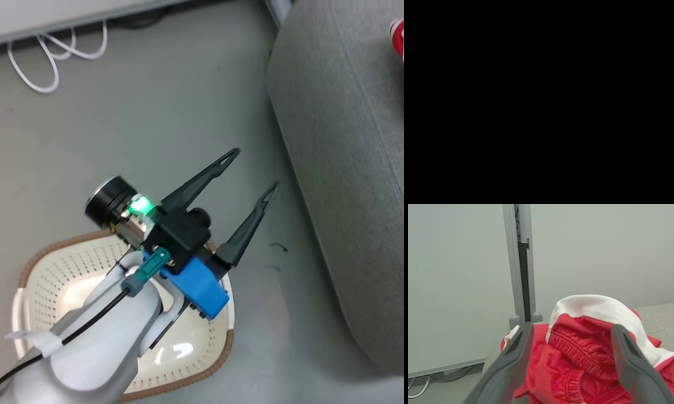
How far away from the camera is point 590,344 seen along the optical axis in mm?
202

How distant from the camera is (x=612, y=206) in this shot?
2.166 ft

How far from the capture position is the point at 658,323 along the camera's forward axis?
39.1cm

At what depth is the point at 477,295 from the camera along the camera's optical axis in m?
0.69

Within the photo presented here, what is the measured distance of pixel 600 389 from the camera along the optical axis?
0.21 metres

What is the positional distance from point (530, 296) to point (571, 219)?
0.29 meters

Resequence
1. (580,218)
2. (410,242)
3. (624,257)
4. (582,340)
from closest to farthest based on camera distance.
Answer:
(582,340), (410,242), (580,218), (624,257)

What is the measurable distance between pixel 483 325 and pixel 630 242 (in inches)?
24.50

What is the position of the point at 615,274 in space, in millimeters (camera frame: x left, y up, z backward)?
(-295, 118, -774)

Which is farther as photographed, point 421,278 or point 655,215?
point 655,215

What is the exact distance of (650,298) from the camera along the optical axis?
869 mm

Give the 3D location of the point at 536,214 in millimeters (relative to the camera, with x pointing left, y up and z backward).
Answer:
(11, 268, -631)

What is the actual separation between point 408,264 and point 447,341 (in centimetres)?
26.9

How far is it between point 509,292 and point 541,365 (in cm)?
53.4

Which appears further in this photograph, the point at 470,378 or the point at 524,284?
the point at 470,378

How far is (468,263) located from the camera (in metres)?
0.65

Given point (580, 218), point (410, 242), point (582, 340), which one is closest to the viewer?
point (582, 340)

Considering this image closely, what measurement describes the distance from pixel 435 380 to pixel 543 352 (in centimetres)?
77.5

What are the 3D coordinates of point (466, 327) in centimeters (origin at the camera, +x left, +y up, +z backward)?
(25.4, -8.3, -72.5)

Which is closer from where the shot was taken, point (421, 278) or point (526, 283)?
point (421, 278)

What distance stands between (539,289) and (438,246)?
324 mm

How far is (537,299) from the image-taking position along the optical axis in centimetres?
74.9

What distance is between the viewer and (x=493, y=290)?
697 millimetres
